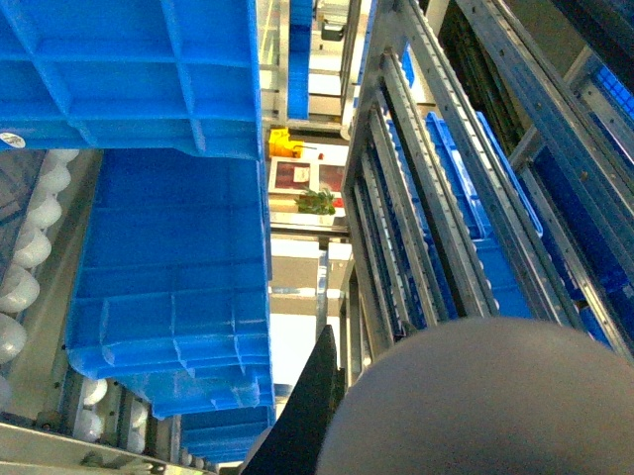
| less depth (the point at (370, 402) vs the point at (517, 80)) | the point at (370, 402) |
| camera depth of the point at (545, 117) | 0.491 meters |
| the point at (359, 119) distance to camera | 1.063 meters |
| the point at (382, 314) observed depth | 1.041 meters |
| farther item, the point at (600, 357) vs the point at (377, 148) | the point at (377, 148) |
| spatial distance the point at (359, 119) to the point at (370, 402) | 1.062 meters |
